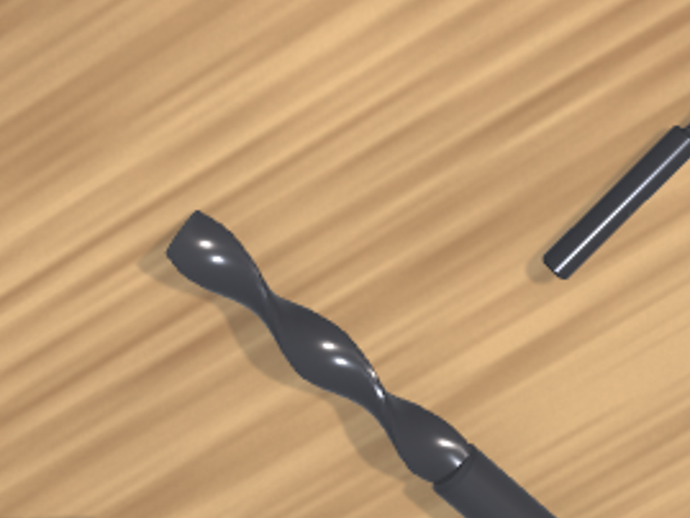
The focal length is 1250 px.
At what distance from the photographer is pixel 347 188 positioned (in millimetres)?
186

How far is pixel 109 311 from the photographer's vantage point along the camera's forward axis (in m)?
0.19

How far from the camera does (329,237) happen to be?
188mm

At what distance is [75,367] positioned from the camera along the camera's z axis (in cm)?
19.2

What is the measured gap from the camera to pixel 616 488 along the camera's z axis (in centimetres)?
20.6
